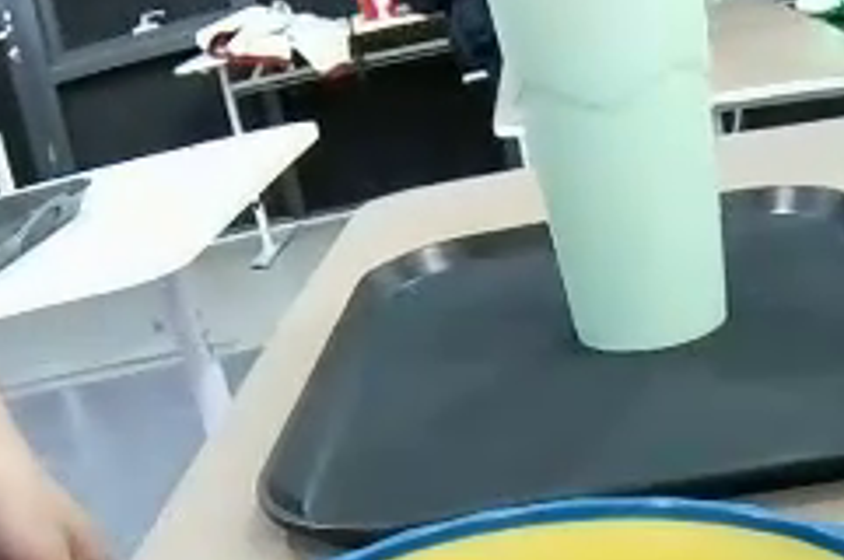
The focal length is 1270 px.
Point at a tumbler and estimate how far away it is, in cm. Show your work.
Position in the image: (614, 145)
Opposite edges: (526, 164), (716, 137)
Size in the image = sqrt((716 - 526)^2 + (164 - 137)^2) = 192 px
Real size: about 7.7 cm
Distance from the camera = focal length * real size / size in the image = 1270 * 7.7 / 192 = 50.9 cm
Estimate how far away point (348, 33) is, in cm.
380.8
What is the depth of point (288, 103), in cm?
419.8
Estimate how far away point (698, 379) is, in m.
0.474
